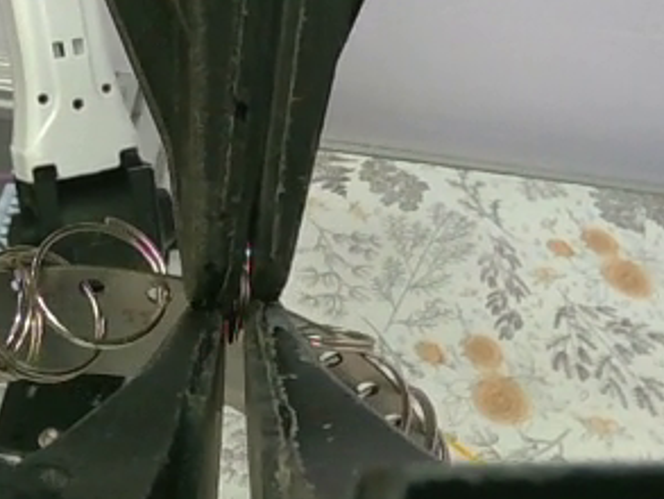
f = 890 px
Question: closer to camera: point (91,89) or point (397,21)?
Answer: point (91,89)

Question: Camera distance of point (504,459) (m)? Digits only.
Answer: 0.577

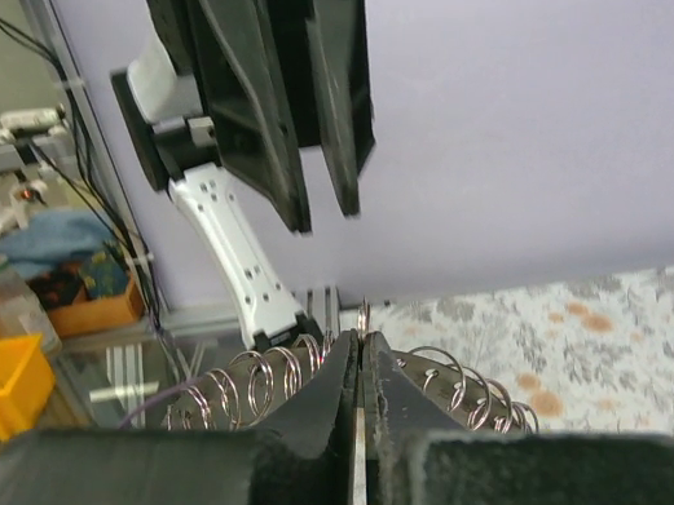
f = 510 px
Question: closer to camera: point (401,10) or point (189,16)?
Answer: point (189,16)

Question: Camera distance of point (20,154) (m)? Digits only.
Answer: 0.704

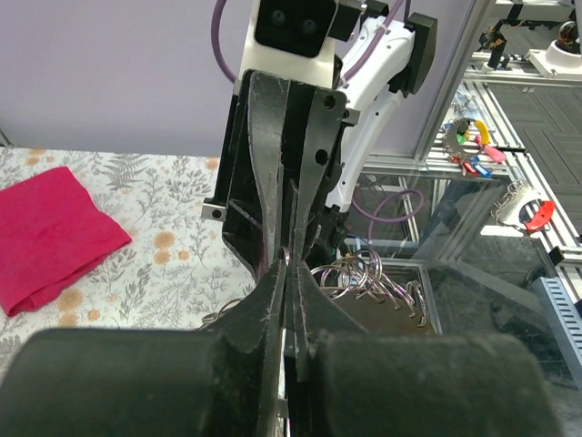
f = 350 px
Question: closer to camera: point (51,98) or point (533,346)?
Answer: point (533,346)

Question: Camera distance of point (531,16) (m)? Digits only.
Answer: 0.705

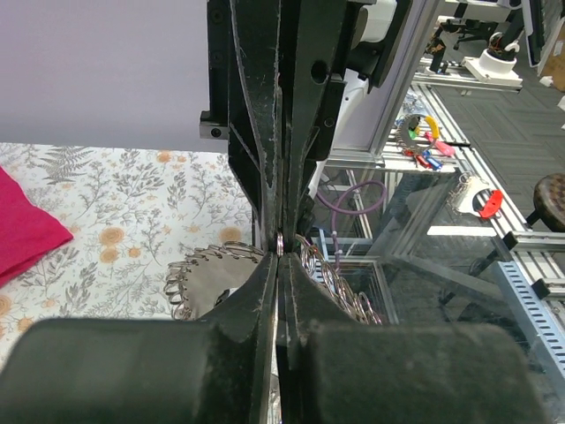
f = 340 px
Question: closer to camera: point (193,26) or point (154,140)?
Answer: point (193,26)

Question: Camera distance of point (232,132) (m)? Digits only.
Answer: 0.186

